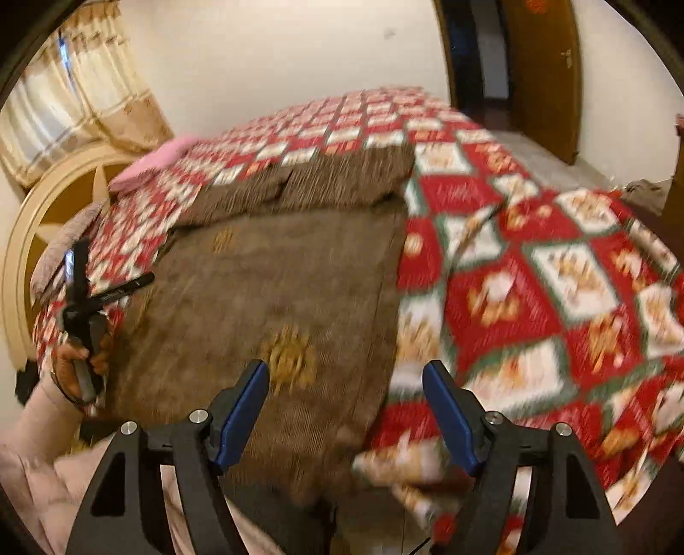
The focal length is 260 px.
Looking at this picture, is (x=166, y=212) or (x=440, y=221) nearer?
(x=440, y=221)

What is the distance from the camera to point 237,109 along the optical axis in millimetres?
1754

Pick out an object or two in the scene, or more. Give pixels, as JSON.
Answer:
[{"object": "cream headboard", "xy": [51, 214]}]

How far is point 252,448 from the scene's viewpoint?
169 millimetres

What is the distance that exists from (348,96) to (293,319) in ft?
4.214

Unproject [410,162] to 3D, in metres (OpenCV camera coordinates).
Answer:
(0.098, -0.193, 0.345)

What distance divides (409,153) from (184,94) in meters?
2.363

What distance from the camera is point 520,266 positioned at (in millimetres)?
186

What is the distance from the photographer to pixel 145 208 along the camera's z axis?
69.5 centimetres

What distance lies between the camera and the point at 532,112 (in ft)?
4.972

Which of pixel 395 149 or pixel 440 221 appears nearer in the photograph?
pixel 440 221

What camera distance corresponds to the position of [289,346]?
0.216 meters

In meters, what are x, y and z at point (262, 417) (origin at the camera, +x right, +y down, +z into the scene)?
(-0.066, 0.100, 0.187)

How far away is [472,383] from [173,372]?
0.280 meters

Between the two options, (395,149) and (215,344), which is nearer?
(215,344)

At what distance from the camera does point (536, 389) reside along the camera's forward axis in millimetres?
118

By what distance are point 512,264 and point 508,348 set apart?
8.3 centimetres

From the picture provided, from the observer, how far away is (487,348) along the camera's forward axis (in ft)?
0.510
